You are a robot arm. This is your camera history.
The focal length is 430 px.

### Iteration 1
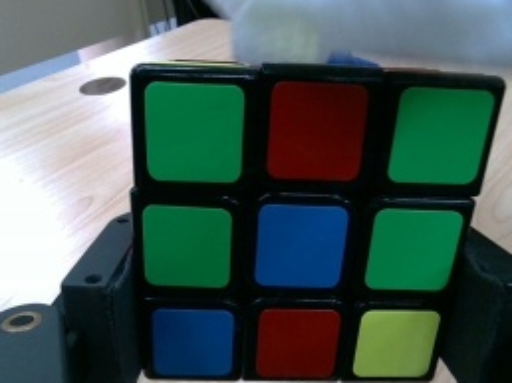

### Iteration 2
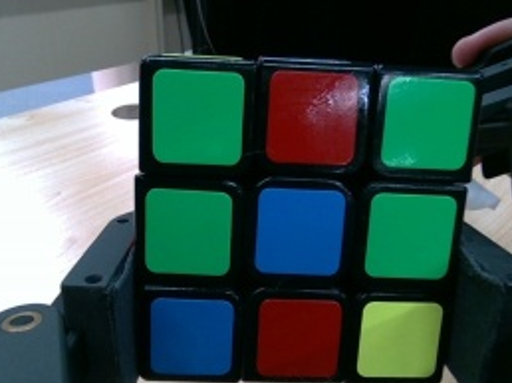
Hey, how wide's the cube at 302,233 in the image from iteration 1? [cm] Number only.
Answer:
6.1
